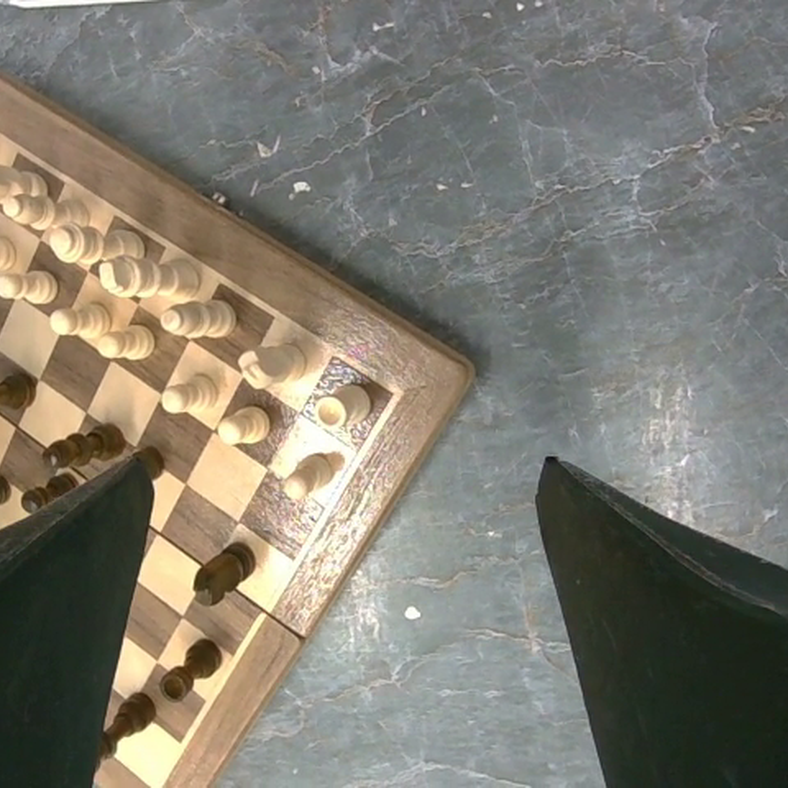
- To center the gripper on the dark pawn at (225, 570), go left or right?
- left
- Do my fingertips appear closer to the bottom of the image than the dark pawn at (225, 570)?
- no
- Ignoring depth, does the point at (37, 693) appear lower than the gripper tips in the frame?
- yes
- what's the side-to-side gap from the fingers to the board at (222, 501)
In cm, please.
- left by 5.6 cm
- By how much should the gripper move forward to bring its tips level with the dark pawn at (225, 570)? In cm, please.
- 5.2 cm
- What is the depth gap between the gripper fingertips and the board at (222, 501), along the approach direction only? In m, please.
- 0.087 m
